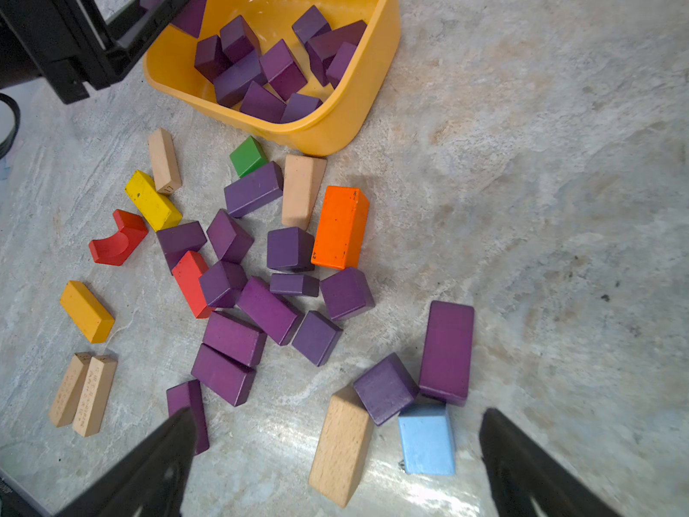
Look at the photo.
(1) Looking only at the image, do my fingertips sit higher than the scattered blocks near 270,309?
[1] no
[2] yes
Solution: 1
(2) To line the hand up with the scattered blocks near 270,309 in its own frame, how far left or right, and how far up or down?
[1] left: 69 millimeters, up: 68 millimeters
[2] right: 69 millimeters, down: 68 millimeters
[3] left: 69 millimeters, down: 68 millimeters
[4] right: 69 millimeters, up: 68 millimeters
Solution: 3
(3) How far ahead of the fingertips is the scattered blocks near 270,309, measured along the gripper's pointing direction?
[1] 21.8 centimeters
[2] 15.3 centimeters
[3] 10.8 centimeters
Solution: 2
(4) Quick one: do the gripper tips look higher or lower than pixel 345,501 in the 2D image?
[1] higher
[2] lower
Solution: 1
